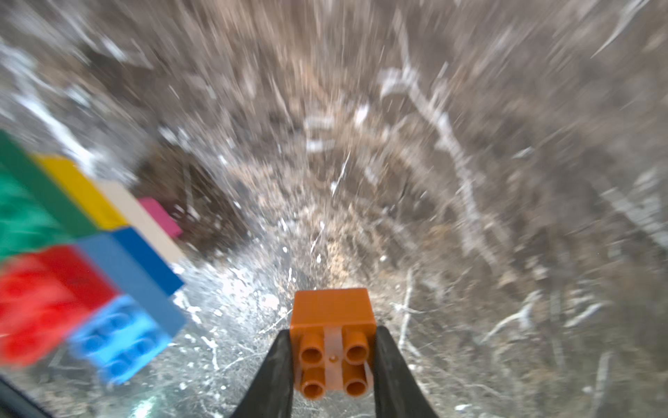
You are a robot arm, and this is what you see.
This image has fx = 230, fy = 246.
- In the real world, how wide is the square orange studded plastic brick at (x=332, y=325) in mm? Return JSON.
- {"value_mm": 31}
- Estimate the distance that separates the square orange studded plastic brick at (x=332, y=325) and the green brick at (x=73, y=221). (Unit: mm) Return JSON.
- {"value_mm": 136}
